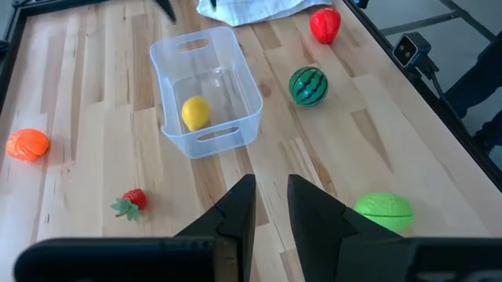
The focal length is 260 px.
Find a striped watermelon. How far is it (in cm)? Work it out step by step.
Location: (309, 81)
Opposite edges: (308, 66), (308, 105)
Apparent size = 105 - 66 = 39 px
Physical size: about 6.0 cm
Depth = focal length * physical size / apparent size = 260 * 6.0 / 39 = 40.0 cm
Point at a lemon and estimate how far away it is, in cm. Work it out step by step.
Location: (196, 105)
Opposite edges: (182, 119), (208, 106)
Apparent size = sqrt((208 - 182)^2 + (119 - 106)^2) = 29 px
Physical size: about 4.5 cm
Depth = focal length * physical size / apparent size = 260 * 4.5 / 29 = 40.3 cm
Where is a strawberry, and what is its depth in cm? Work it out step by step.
Location: (131, 204)
Opposite edges: (122, 215), (139, 189)
Apparent size = sqrt((139 - 122)^2 + (215 - 189)^2) = 31 px
Physical size: about 3.9 cm
Depth = focal length * physical size / apparent size = 260 * 3.9 / 31 = 32.7 cm
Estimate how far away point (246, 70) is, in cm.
40.6
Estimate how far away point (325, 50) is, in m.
0.498
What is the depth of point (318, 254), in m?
0.073
